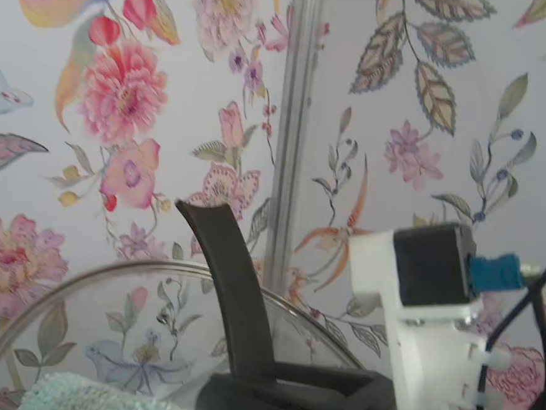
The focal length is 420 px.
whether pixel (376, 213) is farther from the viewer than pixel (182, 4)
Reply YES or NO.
YES

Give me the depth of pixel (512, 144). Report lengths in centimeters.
58.0 cm

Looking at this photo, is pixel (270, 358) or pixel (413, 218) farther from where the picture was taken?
Pixel (413, 218)

